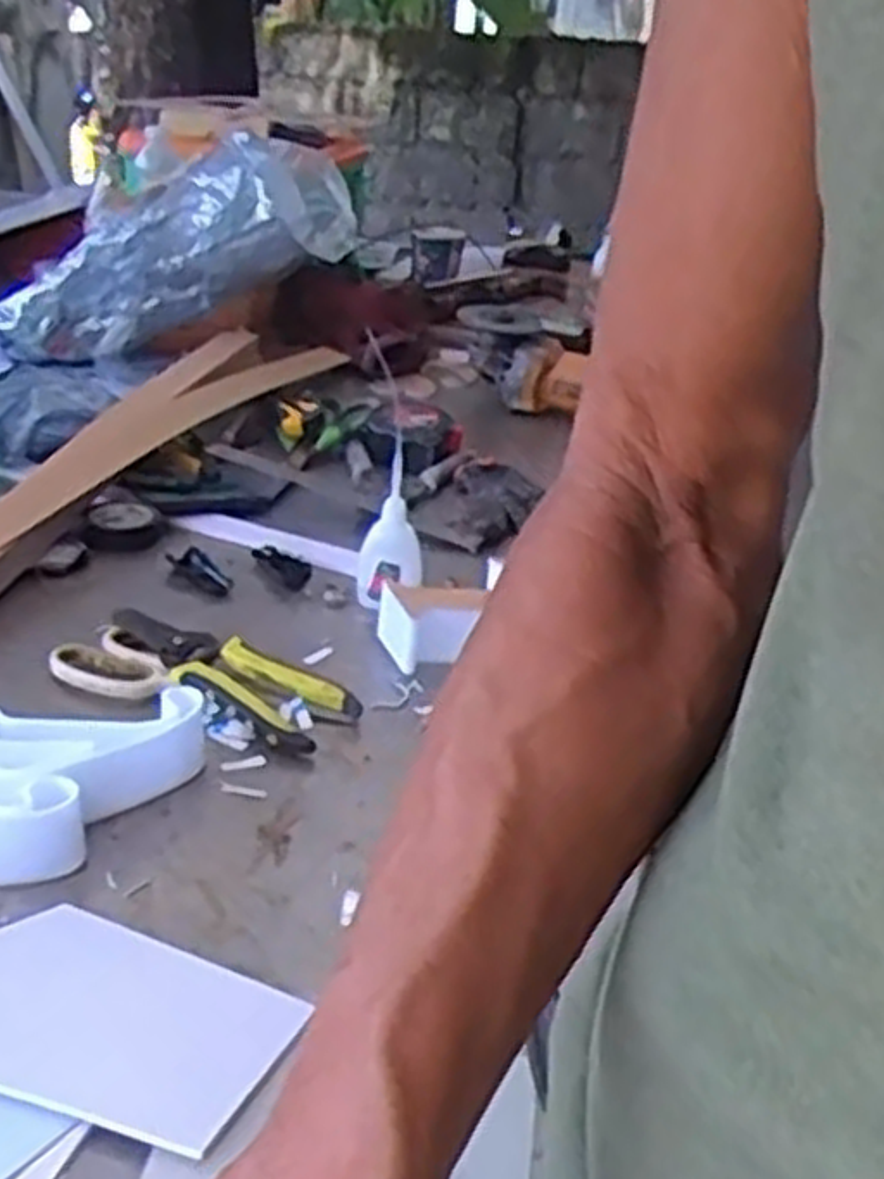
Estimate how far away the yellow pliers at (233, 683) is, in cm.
73.2
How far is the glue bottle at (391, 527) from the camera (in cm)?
83.1
